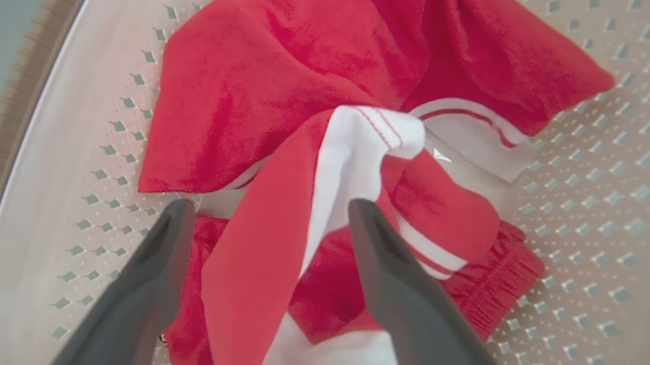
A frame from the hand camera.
How far is the point at column 16, row 149 from where the picture was taken? [m] Round it.
0.12
what is distance of the clothing at column 329, row 39 to the camera
[m] Round it.
0.17
Checking: how far is the clothing at column 329, row 39 from the point at column 452, row 10? [m] Round it.
0.06
More than 0.32 m between the camera and the point at column 61, row 239? Return a boolean.
False
